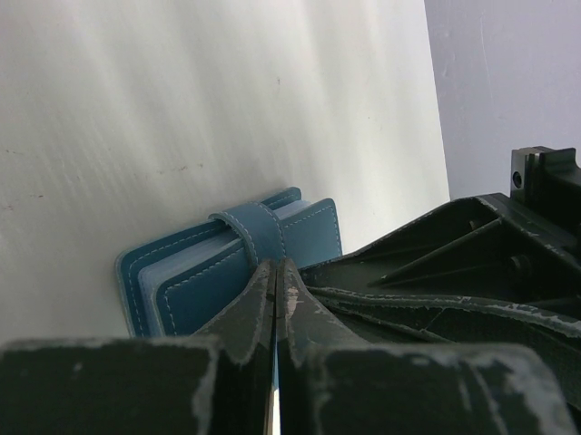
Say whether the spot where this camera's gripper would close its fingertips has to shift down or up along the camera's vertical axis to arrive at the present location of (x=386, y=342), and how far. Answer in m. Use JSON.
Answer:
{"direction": "down", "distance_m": 0.020}

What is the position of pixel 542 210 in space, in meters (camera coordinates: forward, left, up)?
(0.137, -0.087, 0.002)

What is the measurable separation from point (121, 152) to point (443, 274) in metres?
0.115

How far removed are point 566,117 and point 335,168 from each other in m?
0.349

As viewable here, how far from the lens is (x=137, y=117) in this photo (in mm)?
131

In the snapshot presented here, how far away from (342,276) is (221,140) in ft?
0.245

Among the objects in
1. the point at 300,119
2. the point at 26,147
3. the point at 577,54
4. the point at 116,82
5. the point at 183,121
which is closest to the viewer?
the point at 26,147

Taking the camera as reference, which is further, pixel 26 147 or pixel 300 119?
pixel 300 119

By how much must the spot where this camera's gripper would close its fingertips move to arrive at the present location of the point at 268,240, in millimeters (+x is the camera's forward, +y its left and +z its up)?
(1, 3, 10)

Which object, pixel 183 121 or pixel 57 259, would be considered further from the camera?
pixel 183 121

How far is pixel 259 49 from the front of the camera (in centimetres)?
18.3

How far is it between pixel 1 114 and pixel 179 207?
6.2cm

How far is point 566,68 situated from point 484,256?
401 millimetres

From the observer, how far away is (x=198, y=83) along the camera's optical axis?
0.153 metres

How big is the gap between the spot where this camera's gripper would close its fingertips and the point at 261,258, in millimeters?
7

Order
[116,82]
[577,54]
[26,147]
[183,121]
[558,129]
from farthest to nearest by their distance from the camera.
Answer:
[558,129]
[577,54]
[183,121]
[116,82]
[26,147]

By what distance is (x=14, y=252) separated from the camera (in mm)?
102

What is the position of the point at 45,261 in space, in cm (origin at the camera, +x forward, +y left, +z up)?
(10.8, 6.9, -1.2)

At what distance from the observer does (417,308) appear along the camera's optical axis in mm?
116

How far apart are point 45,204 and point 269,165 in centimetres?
10.3

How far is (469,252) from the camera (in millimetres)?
134

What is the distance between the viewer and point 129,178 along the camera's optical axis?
12.9cm

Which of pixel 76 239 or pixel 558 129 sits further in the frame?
pixel 558 129

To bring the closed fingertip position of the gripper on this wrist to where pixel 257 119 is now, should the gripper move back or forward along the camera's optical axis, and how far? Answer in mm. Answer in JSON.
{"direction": "forward", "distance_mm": 33}

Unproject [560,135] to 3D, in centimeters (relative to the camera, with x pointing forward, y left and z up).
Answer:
(44.8, -30.6, 9.3)

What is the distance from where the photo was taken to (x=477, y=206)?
0.146 meters

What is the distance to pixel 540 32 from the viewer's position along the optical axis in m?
0.415
